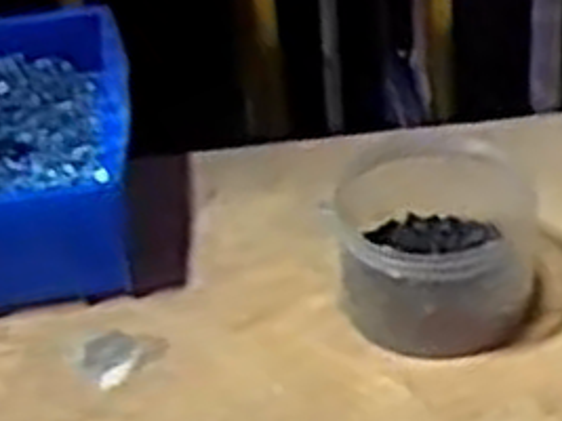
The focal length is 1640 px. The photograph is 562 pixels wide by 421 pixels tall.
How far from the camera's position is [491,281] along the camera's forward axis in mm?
937

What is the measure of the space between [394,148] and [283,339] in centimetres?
14.2

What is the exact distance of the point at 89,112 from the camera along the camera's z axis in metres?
1.03

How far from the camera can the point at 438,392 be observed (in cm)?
92.7

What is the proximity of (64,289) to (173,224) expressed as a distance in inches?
3.10

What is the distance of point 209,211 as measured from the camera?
3.458 ft

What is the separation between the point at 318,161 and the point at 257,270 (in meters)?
0.10

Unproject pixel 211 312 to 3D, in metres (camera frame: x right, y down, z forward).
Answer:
(-0.041, 0.061, 0.986)

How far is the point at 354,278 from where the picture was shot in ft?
3.12

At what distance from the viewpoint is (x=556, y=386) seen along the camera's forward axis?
3.020 ft

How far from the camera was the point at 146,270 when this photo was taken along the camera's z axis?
98.3 centimetres

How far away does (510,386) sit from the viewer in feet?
3.05

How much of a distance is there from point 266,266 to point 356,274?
73 millimetres

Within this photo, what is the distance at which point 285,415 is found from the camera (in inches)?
36.15

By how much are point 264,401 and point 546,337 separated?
16.9 cm

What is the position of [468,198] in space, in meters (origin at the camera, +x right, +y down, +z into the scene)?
(0.116, -0.007, 1.012)

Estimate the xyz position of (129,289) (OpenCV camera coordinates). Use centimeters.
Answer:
(-9.1, 4.7, 99.2)

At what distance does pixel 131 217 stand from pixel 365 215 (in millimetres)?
147

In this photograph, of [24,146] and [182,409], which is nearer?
[182,409]

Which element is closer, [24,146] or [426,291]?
[426,291]
